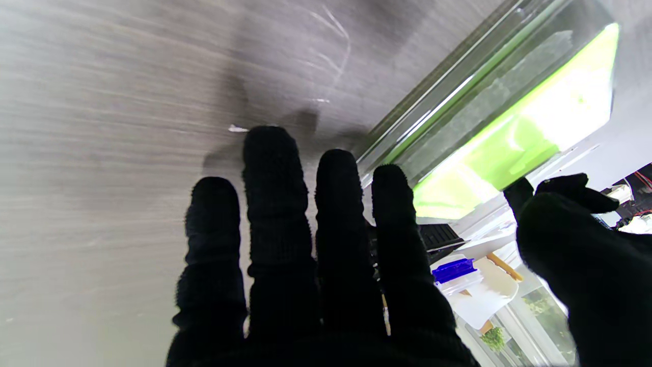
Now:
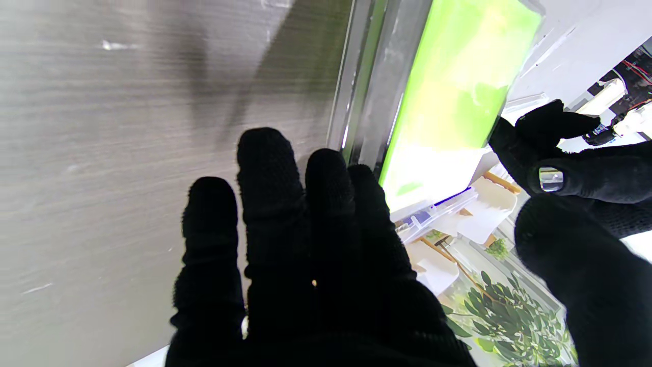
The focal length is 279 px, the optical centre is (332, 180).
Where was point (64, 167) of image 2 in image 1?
[146, 212]
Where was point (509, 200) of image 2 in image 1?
[510, 287]
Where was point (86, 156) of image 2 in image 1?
[168, 206]
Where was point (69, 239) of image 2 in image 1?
[111, 272]
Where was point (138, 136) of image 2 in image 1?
hidden
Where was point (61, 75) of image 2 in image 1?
[186, 144]
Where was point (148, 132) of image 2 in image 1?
hidden
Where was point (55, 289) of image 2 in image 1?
[72, 315]
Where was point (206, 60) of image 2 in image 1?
[300, 144]
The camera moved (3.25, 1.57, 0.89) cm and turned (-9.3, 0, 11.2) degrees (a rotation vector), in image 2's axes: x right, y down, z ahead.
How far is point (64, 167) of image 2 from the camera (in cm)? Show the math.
Match in image 1: (146, 212)
Lens distortion: small
With the camera's turn undone = (146, 212) rotated by (9.3, 0, -11.2) degrees = (154, 202)
Parallax in x = 154 - 64 = 90 px
Pixels from centre = 154 - 332 = -178 px
Depth = (focal length * move right - pixels from centre * move ahead) / parallax = (279 * 3.25 - (-178) * 0.89) / 90 = (906.75 - (-158.42)) / 90 = 1065.17 / 90 = 11.8 cm
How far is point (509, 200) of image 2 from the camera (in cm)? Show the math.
Match in image 1: (510, 287)
Lens distortion: small
With the camera's turn undone = (510, 287) rotated by (9.3, 0, -11.2) degrees = (516, 203)
Parallax in x = 516 - 509 = 7 px, too small to triangulate
Depth: about 100.4 cm
